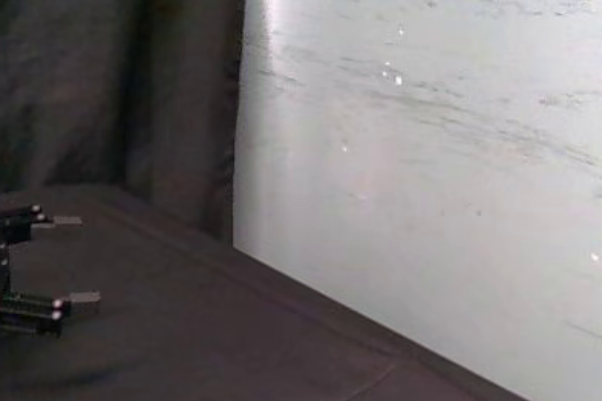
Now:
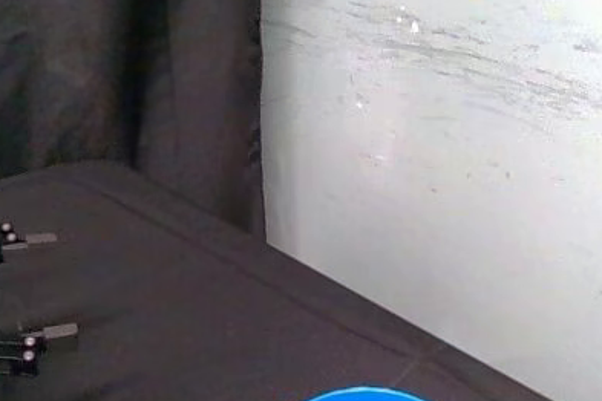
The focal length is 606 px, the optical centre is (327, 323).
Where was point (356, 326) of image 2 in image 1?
[343, 330]
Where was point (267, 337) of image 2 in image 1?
[261, 335]
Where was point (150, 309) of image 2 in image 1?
[150, 307]
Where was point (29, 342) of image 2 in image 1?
[57, 304]
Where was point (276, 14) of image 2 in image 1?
[268, 64]
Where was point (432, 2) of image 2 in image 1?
[415, 58]
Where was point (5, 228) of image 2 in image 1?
[35, 209]
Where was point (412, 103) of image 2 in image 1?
[393, 147]
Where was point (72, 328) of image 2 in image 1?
[96, 295]
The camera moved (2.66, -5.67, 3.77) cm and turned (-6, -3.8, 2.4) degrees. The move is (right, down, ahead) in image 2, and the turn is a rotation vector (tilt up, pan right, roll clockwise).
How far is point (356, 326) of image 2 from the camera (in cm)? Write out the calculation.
Same point in image 1: (343, 330)
Lens distortion: small
With the camera's turn undone = (343, 330) rotated by (6, 3.8, -2.4) degrees = (382, 265)
Shift in y = 265 - 326 = -61 px
Pixels from centre = 265 - 323 = -58 px
Depth = (focal length × move down - pixels from centre × move ahead) / shift = (606 × (-5.67) - (-58) × 3.77) / (-61) = (-3436.02 - (-218.66)) / (-61) = -3217.36 / (-61) = 52.7 cm
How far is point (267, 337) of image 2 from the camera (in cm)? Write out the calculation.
Same point in image 1: (261, 335)
Lens distortion: small
With the camera's turn undone = (261, 335) rotated by (6, 3.8, -2.4) degrees = (301, 273)
Shift in y = 273 - 337 = -64 px
Pixels from centre = 273 - 323 = -50 px
Depth = (focal length × move down - pixels from centre × move ahead) / shift = (606 × (-5.67) - (-50) × 3.77) / (-64) = (-3436.02 - (-188.5)) / (-64) = -3247.52 / (-64) = 50.7 cm
